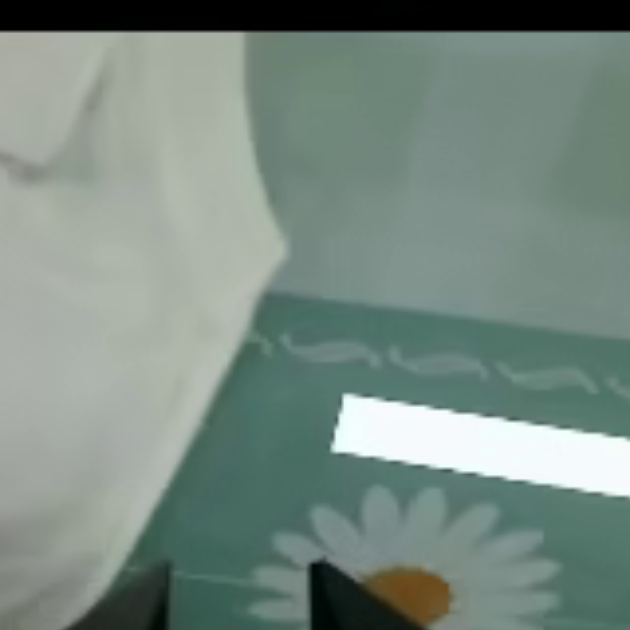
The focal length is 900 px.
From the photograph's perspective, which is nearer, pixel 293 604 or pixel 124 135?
pixel 124 135

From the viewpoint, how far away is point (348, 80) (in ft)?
0.858

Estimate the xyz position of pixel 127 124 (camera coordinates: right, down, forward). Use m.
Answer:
(-0.055, -0.055, 0.266)

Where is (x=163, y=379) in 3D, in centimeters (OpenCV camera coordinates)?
(-5.4, 2.3, 32.0)

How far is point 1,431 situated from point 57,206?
0.324 feet

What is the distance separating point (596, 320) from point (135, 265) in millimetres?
155

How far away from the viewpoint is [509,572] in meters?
0.381

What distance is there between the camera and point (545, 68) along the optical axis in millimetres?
264

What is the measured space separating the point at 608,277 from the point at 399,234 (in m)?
0.071

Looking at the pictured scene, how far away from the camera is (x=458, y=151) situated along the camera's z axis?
27.7cm

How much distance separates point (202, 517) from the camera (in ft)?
1.181

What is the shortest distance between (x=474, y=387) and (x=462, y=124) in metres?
0.099

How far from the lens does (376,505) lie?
0.358m

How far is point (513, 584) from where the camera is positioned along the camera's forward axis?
0.385 meters

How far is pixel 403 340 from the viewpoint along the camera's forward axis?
31.5cm

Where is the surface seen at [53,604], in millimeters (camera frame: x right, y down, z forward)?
(-115, 128, 381)

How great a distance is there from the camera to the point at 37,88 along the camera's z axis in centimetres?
25.9

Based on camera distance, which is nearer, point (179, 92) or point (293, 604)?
point (179, 92)

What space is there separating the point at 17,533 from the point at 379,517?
5.89 inches

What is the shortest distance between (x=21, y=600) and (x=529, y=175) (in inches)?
10.71
